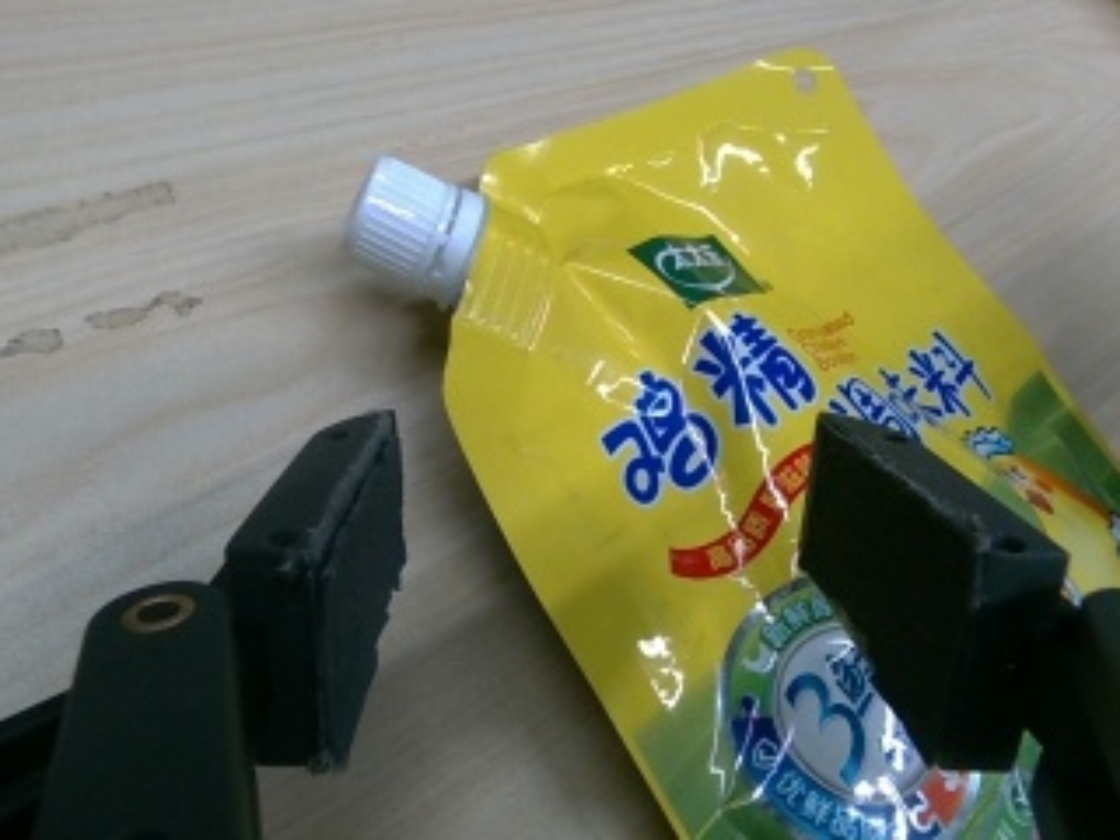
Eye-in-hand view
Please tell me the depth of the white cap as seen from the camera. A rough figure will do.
Roughly 13 cm.
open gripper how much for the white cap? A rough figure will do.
Something like 2 cm.
